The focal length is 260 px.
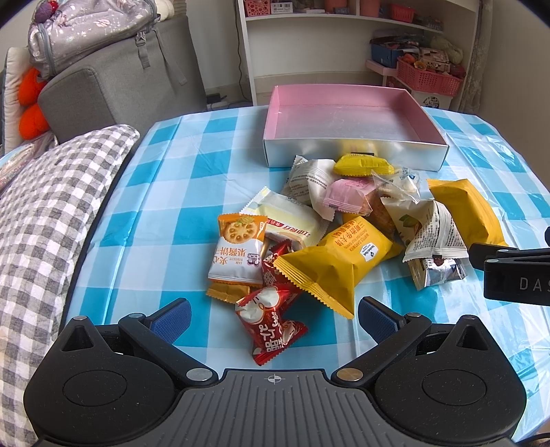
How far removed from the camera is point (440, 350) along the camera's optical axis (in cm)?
6.2

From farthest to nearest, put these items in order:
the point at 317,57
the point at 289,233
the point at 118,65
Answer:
1. the point at 317,57
2. the point at 118,65
3. the point at 289,233

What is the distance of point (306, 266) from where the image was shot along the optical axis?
200mm

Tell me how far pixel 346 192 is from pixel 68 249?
0.333 m

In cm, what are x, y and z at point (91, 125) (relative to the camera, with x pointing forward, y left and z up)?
(39.5, 38.5, 23.4)

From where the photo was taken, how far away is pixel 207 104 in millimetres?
1143

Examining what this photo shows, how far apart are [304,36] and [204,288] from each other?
130.9 centimetres

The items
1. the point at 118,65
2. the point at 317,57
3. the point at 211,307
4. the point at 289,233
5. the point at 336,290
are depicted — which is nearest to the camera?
the point at 336,290

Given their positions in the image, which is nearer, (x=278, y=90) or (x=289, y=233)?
(x=289, y=233)

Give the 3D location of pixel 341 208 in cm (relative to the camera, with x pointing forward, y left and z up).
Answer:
(23.5, -6.2, 2.7)

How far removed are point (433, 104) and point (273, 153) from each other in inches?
43.21

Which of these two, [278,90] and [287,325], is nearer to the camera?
[287,325]

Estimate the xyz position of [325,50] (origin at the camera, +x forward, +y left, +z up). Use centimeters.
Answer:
(105.9, -25.8, 97.2)

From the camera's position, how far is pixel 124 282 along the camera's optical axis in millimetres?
248

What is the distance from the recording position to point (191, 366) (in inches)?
2.50

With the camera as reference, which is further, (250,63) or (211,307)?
(250,63)

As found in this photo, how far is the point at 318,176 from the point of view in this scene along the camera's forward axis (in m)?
0.259

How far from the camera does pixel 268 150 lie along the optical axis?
0.319 m

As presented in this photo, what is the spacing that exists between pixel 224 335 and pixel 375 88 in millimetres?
471

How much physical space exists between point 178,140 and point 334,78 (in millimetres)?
1161

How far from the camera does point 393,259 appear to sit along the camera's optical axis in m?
0.244

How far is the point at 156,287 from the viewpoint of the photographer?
24.4 cm

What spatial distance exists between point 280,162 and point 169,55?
642 mm
